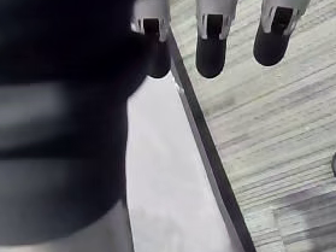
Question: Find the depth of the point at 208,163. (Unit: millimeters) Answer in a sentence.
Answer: The distance between the lens and the point at 208,163 is 646 millimeters.

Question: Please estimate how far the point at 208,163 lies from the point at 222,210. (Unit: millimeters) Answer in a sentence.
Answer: The actual distance between the point at 208,163 and the point at 222,210 is close to 86 millimeters.

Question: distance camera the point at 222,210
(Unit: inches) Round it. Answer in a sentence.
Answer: The distance from the camera to the point at 222,210 is 24 inches.

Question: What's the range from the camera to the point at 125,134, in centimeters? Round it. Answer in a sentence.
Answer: The point at 125,134 appears at a camera distance of 6 centimeters.

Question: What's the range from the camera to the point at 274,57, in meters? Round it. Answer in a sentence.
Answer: The z-distance from the camera to the point at 274,57 is 0.18 meters.

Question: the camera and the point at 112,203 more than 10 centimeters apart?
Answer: No

